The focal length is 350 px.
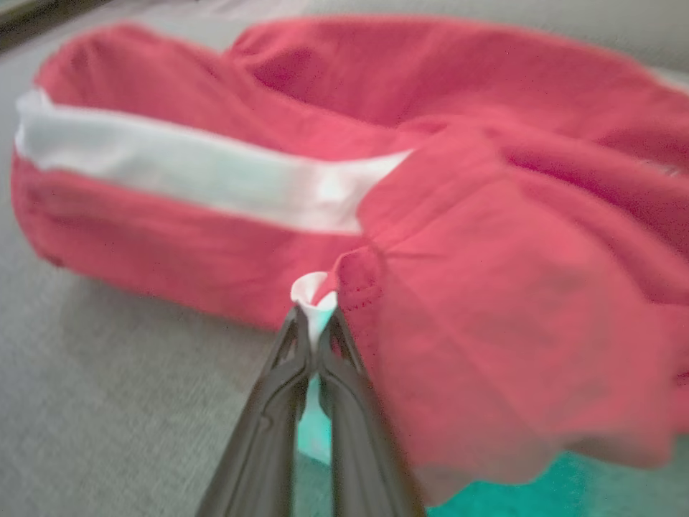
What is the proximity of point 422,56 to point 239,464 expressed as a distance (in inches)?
7.23

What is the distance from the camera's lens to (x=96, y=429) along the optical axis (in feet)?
0.348

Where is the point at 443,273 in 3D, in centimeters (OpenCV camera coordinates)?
(2.2, 0.4, 8.3)

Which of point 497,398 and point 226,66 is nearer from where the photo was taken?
point 497,398

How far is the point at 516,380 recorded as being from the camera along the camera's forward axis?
7.2 cm

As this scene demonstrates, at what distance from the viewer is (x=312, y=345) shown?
0.277 feet

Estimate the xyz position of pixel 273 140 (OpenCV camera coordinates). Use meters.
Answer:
(-0.027, -0.044, 0.133)

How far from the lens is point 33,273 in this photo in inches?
5.82

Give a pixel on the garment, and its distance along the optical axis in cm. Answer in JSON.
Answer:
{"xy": [495, 302], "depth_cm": 7.7}

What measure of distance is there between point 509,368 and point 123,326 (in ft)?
0.430

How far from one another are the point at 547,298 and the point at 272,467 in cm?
6.4

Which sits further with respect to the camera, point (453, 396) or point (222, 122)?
point (222, 122)

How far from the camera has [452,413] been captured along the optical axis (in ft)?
0.244

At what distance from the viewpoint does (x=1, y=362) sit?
12.3cm

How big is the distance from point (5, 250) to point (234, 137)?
5.59 inches

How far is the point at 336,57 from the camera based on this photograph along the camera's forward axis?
170mm

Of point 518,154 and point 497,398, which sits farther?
point 518,154

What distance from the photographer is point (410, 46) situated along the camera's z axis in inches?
6.88
